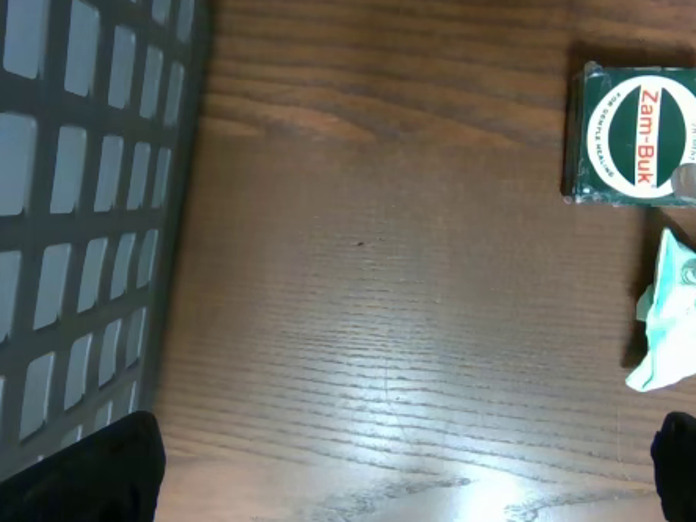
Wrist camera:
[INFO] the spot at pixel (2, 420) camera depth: 158 millimetres
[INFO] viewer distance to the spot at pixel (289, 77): 269 millimetres
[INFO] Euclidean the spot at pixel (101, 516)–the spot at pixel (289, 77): 227 millimetres
